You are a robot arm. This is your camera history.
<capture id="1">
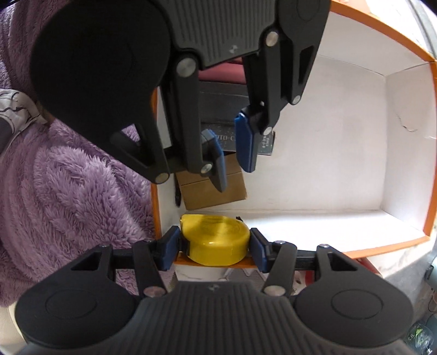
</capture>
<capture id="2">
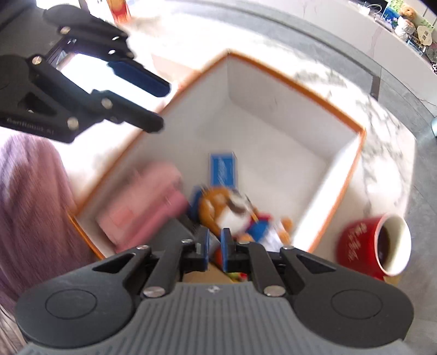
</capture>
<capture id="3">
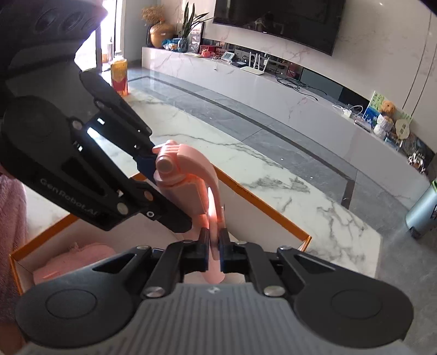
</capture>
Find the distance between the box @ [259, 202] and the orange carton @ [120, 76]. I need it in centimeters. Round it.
68
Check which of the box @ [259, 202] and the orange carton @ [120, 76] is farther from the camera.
orange carton
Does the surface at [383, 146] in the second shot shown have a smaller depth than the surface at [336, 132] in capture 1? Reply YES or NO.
NO
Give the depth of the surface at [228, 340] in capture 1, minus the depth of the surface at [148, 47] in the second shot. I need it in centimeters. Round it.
-39
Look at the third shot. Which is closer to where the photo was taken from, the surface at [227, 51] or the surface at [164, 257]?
surface at [164, 257]
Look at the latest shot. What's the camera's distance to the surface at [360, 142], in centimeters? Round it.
120
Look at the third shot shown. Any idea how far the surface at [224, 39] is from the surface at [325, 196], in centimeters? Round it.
198
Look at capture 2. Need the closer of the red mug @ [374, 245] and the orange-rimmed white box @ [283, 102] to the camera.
red mug
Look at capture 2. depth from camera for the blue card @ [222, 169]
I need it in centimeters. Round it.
30
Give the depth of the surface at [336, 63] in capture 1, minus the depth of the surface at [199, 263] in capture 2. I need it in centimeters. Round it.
12
